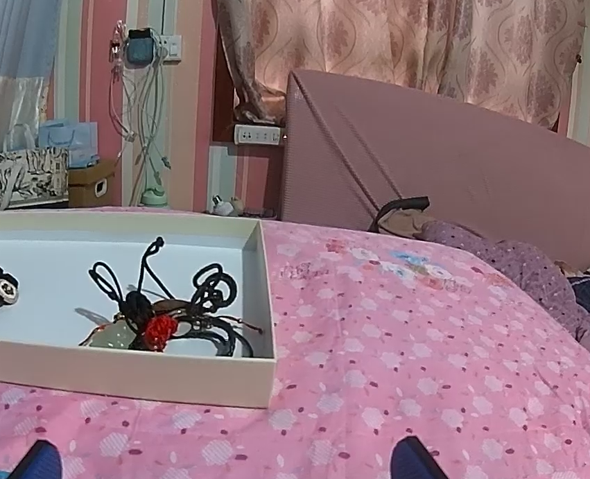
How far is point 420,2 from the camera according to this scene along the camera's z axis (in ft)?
4.090

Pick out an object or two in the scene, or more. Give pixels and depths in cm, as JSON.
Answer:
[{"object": "round charm", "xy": [10, 291], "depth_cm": 28.9}, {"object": "red knot", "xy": [157, 330], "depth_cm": 24.4}]

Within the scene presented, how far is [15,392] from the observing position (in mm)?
195

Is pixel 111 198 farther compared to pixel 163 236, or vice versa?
pixel 111 198

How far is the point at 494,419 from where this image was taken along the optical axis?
0.232 meters

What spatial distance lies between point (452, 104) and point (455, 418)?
1.357m

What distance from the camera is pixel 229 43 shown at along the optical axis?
122.2cm

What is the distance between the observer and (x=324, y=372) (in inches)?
10.22

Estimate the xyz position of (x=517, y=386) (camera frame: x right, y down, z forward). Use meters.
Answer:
(0.166, 0.097, 0.268)

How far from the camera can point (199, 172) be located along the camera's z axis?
1370 mm

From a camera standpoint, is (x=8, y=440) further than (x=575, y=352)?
No

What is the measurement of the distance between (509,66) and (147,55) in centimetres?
127.4

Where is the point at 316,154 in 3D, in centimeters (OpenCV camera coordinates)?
(7.0, -26.1, 129.0)

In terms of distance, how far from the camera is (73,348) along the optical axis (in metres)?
0.199

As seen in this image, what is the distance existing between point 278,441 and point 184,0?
1.363 m

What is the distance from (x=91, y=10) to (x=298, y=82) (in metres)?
0.715

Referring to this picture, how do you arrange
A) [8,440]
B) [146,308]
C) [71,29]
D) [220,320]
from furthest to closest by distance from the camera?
1. [71,29]
2. [220,320]
3. [146,308]
4. [8,440]

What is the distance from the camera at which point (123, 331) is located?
240mm
